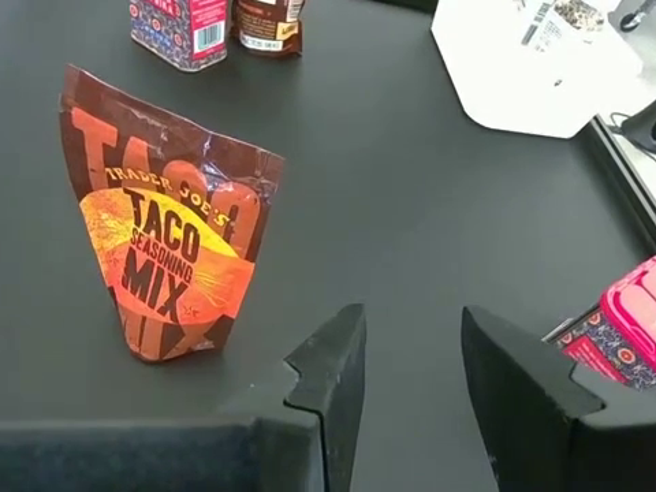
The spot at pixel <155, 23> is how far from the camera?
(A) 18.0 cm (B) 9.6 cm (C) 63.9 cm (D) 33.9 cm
D
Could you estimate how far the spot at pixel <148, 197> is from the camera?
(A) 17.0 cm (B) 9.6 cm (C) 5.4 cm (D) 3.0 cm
A
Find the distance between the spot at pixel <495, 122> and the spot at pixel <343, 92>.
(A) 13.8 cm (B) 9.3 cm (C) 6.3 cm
A
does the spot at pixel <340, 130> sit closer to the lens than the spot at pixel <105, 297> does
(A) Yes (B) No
B
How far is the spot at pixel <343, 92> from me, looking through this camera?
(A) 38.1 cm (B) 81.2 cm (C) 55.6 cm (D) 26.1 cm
A
